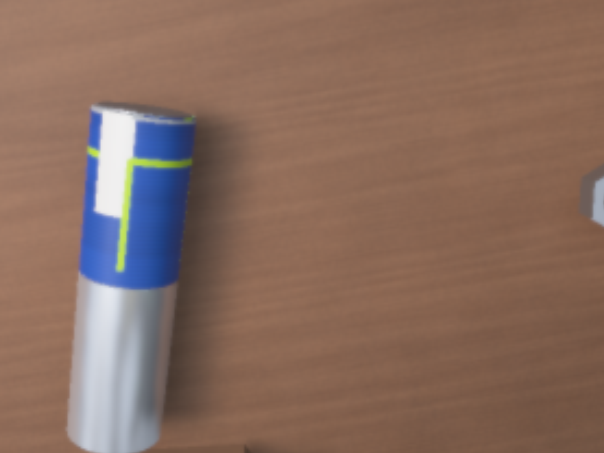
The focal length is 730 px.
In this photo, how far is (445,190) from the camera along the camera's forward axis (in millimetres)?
114

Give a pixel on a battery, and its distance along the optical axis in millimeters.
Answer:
(127, 275), 99 millimeters

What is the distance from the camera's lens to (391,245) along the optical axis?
115mm

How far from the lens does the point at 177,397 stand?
0.119m

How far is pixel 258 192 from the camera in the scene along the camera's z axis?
0.367 feet

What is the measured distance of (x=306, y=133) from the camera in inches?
4.34
